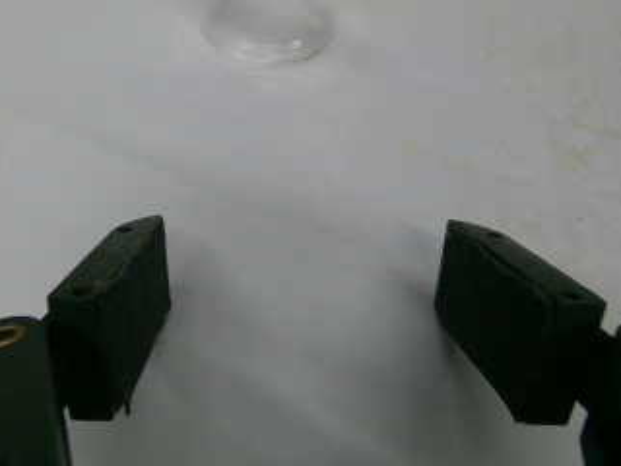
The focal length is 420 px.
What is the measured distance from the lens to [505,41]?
16.3 cm

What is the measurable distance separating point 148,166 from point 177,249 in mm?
30

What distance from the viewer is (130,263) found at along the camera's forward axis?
0.068 m

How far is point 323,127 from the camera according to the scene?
134 mm

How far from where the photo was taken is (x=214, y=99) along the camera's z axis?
0.443 ft

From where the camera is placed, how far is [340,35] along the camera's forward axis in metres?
0.156

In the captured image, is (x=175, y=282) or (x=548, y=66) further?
(x=548, y=66)

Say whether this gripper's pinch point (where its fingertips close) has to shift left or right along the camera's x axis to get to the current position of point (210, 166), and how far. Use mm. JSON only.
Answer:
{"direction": "left", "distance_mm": 27}

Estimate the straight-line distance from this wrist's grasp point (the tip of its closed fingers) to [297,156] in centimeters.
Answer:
3.3

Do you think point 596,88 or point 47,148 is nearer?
point 47,148

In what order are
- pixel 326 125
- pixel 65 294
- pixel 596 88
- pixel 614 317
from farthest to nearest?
pixel 596 88 > pixel 326 125 > pixel 614 317 > pixel 65 294

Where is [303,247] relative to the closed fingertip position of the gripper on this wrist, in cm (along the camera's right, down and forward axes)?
(0.0, -0.3, 0.0)

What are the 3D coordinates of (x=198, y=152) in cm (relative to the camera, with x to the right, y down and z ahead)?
(-3.4, -2.4, 12.4)

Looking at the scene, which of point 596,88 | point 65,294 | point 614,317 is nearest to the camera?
point 65,294

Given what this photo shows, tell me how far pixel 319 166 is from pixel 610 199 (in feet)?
0.281

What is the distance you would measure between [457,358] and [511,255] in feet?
0.119

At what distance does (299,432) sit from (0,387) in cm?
6.2

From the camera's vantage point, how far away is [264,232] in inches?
4.48

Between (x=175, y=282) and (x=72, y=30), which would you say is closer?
(x=175, y=282)

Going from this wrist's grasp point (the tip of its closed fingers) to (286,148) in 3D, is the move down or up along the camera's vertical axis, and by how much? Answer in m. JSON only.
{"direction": "up", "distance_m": 0.032}

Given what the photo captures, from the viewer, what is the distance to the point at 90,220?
0.360 feet

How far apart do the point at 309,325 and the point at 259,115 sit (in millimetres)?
69

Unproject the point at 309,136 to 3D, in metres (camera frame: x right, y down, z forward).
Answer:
(-0.001, -0.030, 0.131)

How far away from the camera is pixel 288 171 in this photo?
0.408 ft

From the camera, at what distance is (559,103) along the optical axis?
149 millimetres

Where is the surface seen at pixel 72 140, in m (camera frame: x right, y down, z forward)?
(-0.072, -0.028, 0.122)
